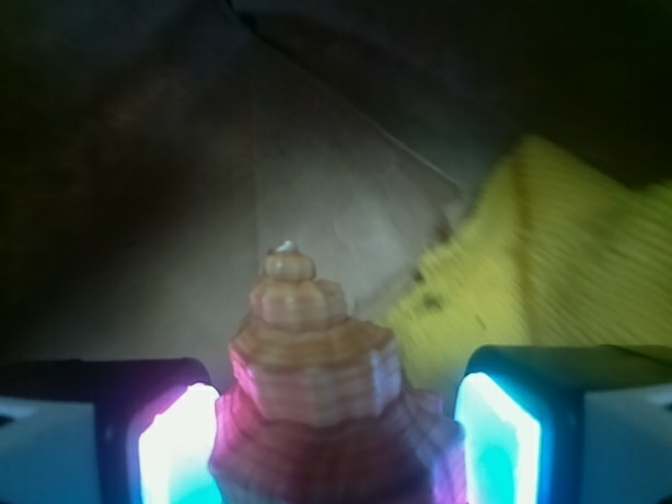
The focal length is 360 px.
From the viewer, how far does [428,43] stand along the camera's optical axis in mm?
89

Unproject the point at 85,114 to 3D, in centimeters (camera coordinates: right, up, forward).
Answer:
(-7.5, 4.1, 10.2)

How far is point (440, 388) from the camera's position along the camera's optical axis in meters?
0.09

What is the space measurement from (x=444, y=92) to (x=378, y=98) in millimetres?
19

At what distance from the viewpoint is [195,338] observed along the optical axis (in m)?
0.10

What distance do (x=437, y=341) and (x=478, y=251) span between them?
0.02 metres

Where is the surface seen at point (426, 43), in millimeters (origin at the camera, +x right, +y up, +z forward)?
(23, 52, 89)

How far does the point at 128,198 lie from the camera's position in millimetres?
110

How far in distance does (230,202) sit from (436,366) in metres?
0.07

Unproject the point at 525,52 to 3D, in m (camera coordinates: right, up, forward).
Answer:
(0.043, 0.045, 0.079)

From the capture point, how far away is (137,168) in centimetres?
11.1

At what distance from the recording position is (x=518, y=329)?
85 mm

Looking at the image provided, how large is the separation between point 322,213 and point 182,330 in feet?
0.17

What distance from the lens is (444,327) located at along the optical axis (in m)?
0.09

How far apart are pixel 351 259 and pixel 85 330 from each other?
0.08m

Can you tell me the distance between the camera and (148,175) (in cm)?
11.0

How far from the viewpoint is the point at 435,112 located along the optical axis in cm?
9.8

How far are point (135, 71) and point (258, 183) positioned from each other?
2.03 inches
